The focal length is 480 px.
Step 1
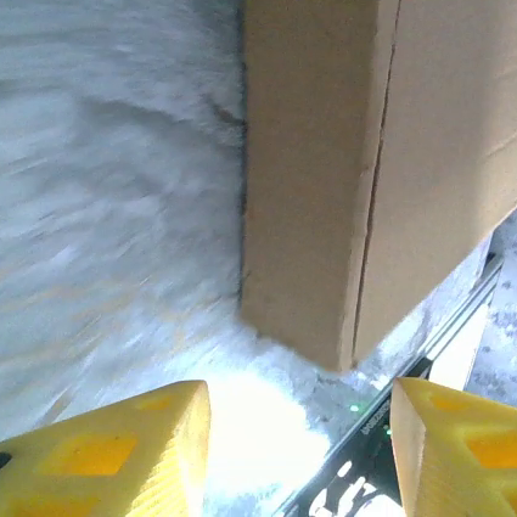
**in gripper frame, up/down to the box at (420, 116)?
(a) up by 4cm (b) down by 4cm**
(a) up by 4cm

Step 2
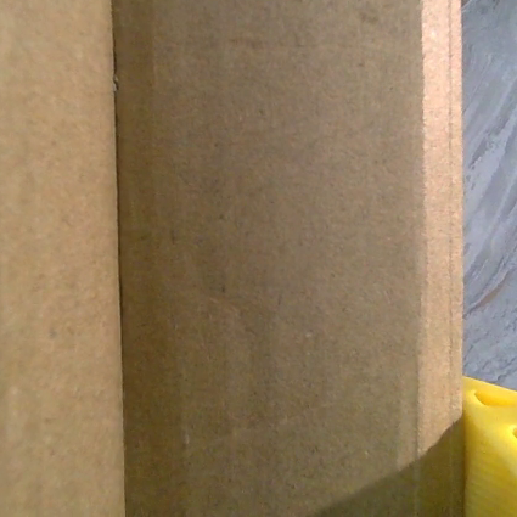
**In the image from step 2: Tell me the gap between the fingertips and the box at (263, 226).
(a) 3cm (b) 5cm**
(b) 5cm

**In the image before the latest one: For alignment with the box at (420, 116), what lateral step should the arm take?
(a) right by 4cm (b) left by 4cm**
(a) right by 4cm

